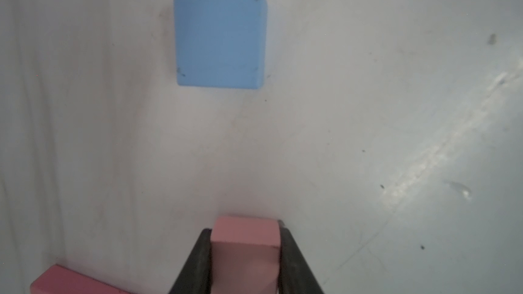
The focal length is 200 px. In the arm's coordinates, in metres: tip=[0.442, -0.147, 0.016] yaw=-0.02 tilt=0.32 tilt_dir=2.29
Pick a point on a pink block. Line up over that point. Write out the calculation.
Pink block: at (243, 246)
Where the gripper would land: (245, 241)
Error right in the image ~ 0.002 m
Error up in the image ~ 0.009 m (measured parallel to the ground, though from here the point appears below the landing spot)
Image right, in the arm's axes = (cos(yaw), sin(yaw)) = (cos(-0.02), sin(-0.02)) = (1.000, -0.020)
Image up, in the arm's axes = (-sin(yaw), cos(yaw)) = (0.020, 1.000)
Move = error right * image right + error up * image up = 0.002 * (1.000, -0.020) + 0.009 * (0.020, 1.000) = (0.002, 0.009) m
Target = tip + move = (0.442, -0.147) + (0.002, 0.009) = (0.444, -0.138) m
Length of the move = sqrt(0.002**2 + 0.009**2) = 0.009 m
Lined up to begin with (within 0.02 m)? 0.009 < 0.02, so yes
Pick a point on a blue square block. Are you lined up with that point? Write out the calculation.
Blue square block: at (220, 40)
Where the gripper would land: (245, 241)
Error right in the image ~ -0.006 m
Error up in the image ~ 0.081 m
Image right, in the arm's axes = (cos(yaw), sin(yaw)) = (cos(-0.02), sin(-0.02)) = (1.000, -0.020)
Image up, in the arm's axes = (-sin(yaw), cos(yaw)) = (0.020, 1.000)
Move = error right * image right + error up * image up = -0.006 * (1.000, -0.020) + 0.081 * (0.020, 1.000) = (-0.004, 0.081) m
Target = tip + move = (0.442, -0.147) + (-0.004, 0.081) = (0.438, -0.066) m
Length of the move = sqrt((-0.004)**2 + 0.081**2) = 0.081 m
Lined up (within 0.02 m)? 0.081 >= 0.02, so no
